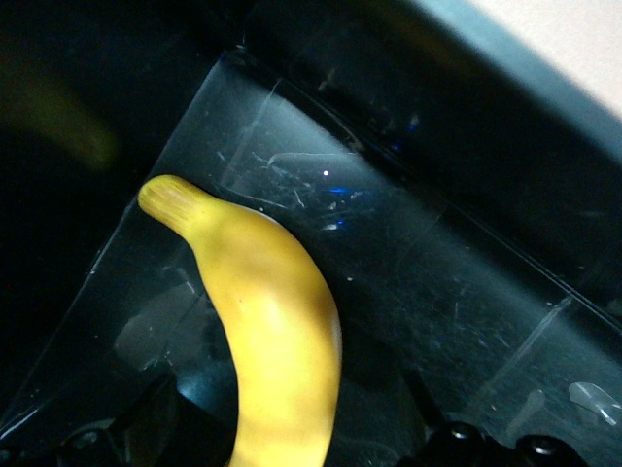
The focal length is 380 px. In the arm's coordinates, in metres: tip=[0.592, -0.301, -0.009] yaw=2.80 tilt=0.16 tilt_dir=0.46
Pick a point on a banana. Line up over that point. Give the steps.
Banana: pixel (272, 331)
Where the gripper would land: (290, 380)
Error right in the image ≈ 0.002 m
Error up in the image ≈ 0.040 m
Image right, in the arm's axes = (cos(yaw), sin(yaw)) = (cos(2.80), sin(2.80)) = (-0.942, 0.335)
Image up, in the arm's axes = (-sin(yaw), cos(yaw)) = (-0.335, -0.942)
Move = error right × image right + error up × image up = 0.002 × (-0.942, 0.335) + 0.040 × (-0.335, -0.942) = (-0.015, -0.037) m
Target = tip + move = (0.592, -0.301) + (-0.015, -0.037) = (0.577, -0.338) m
Length of the move = √((-0.015)² + (-0.037)²) = 0.040 m
Lined up already (within 0.02 m)? 0.040 ≥ 0.02, so no
